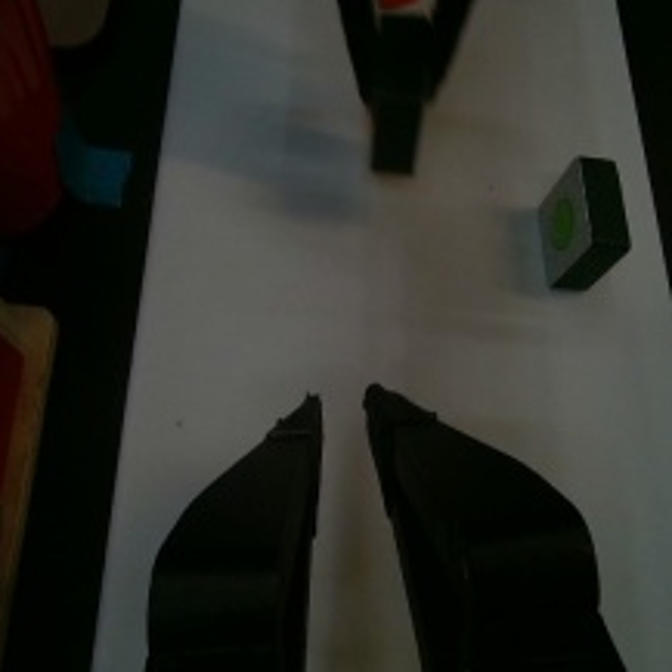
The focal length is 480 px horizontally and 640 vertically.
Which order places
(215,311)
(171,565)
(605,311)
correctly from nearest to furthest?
(171,565)
(215,311)
(605,311)

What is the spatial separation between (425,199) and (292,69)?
0.285 ft

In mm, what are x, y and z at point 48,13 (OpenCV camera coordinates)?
(-147, -123, 241)

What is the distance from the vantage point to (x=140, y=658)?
173 mm

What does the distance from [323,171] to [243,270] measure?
0.056 metres

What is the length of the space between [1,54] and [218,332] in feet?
0.342

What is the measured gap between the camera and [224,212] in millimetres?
223

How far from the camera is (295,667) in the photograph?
9.8 cm

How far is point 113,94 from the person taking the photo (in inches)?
9.24

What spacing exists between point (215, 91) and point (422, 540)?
0.199 metres

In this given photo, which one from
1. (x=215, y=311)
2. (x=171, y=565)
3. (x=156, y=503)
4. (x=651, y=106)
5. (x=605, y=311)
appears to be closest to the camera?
(x=171, y=565)

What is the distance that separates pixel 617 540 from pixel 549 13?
0.227m

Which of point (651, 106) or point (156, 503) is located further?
point (651, 106)

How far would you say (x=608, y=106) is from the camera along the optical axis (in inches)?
10.73

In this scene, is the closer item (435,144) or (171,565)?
(171,565)

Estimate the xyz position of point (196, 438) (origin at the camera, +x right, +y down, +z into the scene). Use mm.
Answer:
(-57, 31, 195)

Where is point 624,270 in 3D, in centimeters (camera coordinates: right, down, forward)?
(14.9, -2.5, 24.5)

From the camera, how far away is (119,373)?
0.200 m

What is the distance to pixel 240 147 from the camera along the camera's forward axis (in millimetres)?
234

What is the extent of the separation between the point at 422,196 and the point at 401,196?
11 mm

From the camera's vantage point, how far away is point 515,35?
0.910 feet

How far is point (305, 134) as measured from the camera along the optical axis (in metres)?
0.240

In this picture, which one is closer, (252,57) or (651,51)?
(252,57)
